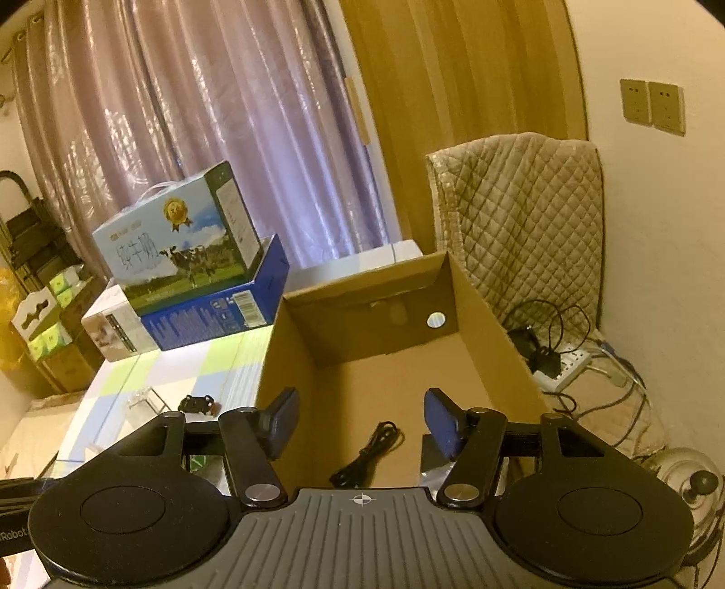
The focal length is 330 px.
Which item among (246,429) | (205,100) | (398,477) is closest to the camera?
(246,429)

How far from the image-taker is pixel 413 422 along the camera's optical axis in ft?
1.191

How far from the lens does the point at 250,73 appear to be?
1126 mm

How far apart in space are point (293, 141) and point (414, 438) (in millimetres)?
1345

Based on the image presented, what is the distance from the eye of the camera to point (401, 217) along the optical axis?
2.296ft

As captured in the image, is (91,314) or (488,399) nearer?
(488,399)

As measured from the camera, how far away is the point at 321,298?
1.331ft

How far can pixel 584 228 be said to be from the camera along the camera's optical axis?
636mm

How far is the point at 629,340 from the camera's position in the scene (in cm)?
63.5

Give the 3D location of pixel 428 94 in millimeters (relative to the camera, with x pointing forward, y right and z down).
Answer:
(552, 131, -425)

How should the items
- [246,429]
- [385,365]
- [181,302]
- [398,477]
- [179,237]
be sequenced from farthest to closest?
[181,302] > [179,237] > [385,365] > [398,477] > [246,429]

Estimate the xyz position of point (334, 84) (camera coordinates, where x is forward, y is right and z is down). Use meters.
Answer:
(1.151, -0.106, -0.933)

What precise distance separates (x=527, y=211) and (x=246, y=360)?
2.033 ft

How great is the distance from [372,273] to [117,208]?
67.57 inches

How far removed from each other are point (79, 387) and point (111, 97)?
136.4cm

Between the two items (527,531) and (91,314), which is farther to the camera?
(91,314)

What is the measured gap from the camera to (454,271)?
0.385 m

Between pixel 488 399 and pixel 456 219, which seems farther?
pixel 456 219

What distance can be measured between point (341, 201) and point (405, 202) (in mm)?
834

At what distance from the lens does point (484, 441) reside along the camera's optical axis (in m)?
0.075

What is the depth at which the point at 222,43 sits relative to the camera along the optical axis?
1.030 metres

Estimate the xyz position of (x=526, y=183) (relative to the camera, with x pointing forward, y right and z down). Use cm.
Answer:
(60.3, 34.0, -26.7)

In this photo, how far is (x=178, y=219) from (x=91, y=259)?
66.68 inches
